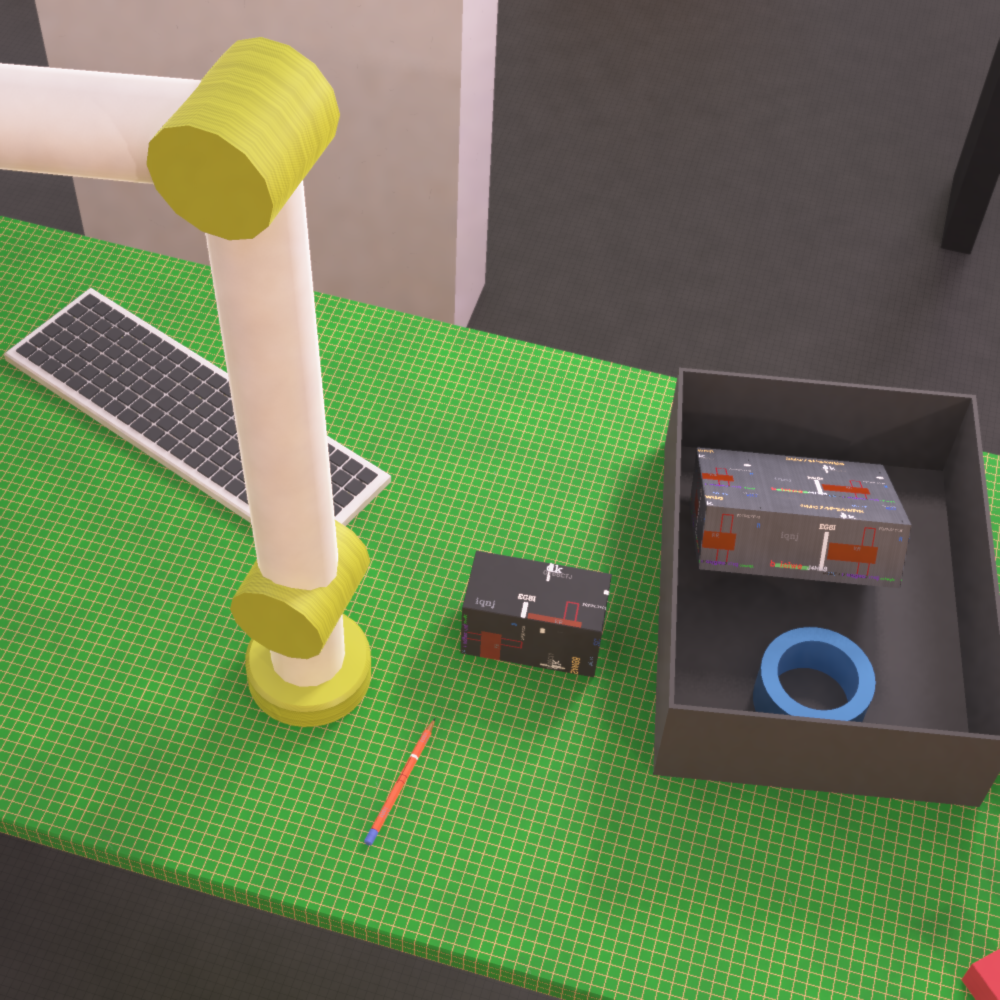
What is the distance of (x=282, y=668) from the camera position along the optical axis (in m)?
1.511

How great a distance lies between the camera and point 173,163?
1036 mm

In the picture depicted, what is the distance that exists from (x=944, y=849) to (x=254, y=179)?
0.886m

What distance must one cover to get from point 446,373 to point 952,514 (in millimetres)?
559

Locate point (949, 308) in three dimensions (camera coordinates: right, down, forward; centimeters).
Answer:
(86.1, -36.7, 316.5)

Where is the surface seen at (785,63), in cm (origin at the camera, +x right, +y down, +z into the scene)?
(62.3, -95.3, 361.0)

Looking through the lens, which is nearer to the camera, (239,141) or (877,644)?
(239,141)

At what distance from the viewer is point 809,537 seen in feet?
5.059

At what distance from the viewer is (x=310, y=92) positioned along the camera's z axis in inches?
41.51

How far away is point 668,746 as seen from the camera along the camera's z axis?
58.21 inches

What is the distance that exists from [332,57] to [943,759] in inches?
62.58

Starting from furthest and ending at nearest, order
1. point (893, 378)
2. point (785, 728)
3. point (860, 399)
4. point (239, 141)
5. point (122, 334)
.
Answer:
point (893, 378), point (122, 334), point (860, 399), point (785, 728), point (239, 141)

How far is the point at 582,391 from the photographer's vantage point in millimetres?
1808

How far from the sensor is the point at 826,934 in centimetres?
143.3

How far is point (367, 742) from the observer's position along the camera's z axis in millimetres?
1530

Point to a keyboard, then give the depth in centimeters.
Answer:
[164,401], 175.3 centimeters

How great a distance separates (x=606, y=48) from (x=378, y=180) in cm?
107.4

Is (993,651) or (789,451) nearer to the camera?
(993,651)
